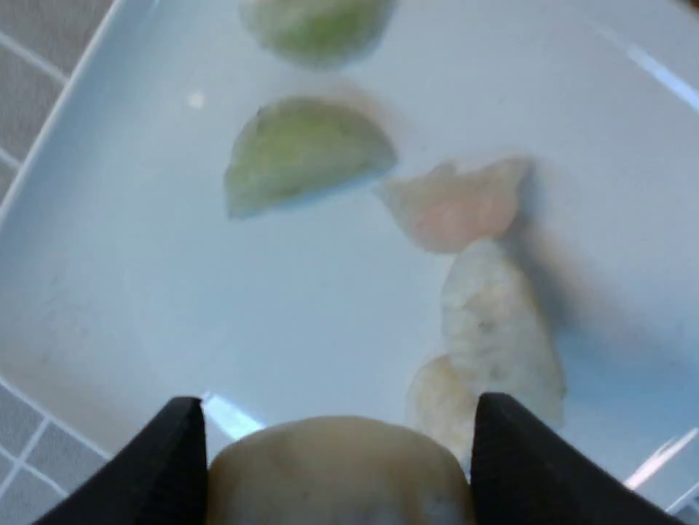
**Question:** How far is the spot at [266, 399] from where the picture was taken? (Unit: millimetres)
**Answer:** approximately 242 millimetres

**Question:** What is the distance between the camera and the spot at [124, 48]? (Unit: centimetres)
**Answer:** approximately 20.5 centimetres

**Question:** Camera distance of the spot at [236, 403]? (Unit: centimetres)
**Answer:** approximately 24.4 centimetres

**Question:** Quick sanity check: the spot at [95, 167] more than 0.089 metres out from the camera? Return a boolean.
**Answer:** true

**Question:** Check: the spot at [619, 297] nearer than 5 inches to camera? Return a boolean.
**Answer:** false

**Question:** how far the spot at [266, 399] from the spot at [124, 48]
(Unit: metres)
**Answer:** approximately 0.130 metres

